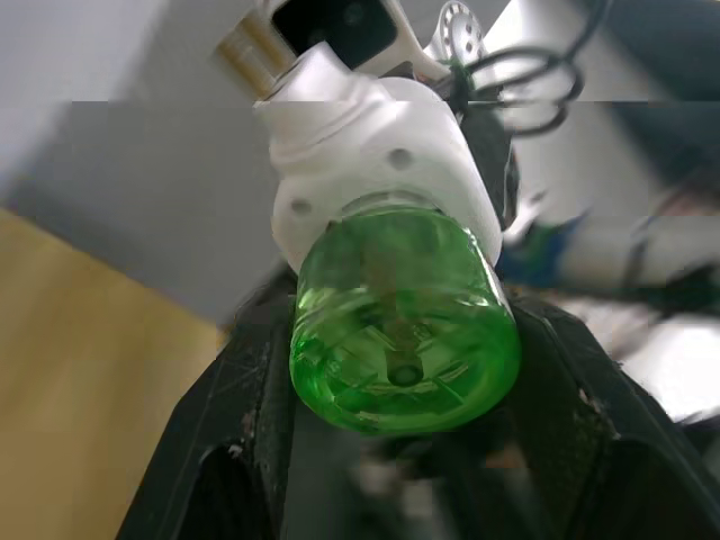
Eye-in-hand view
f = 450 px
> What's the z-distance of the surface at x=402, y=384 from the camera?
3.2 in
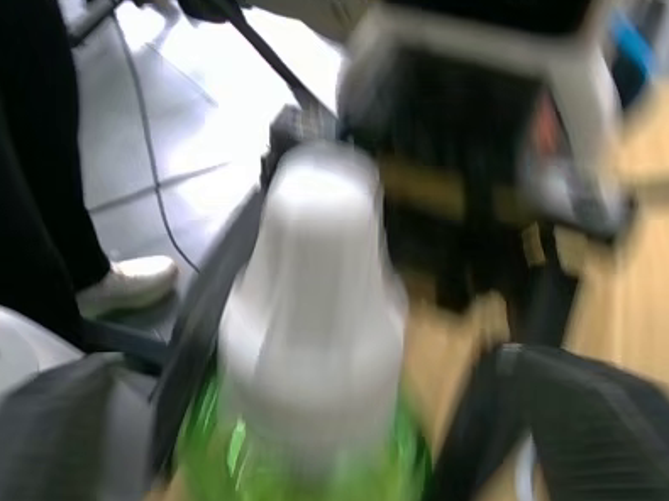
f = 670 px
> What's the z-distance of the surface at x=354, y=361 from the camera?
3.6 in
